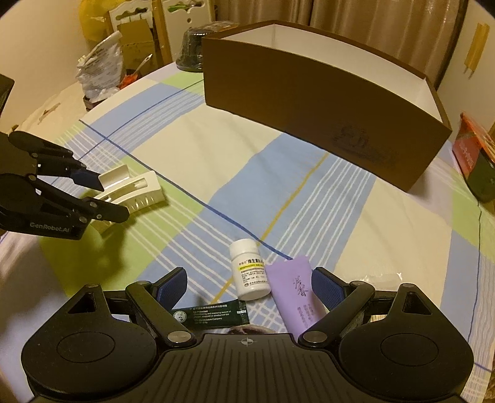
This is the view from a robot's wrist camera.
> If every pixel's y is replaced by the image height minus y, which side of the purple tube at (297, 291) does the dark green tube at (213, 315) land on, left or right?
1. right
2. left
2.
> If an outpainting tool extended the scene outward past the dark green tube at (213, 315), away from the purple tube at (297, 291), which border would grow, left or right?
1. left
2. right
1.
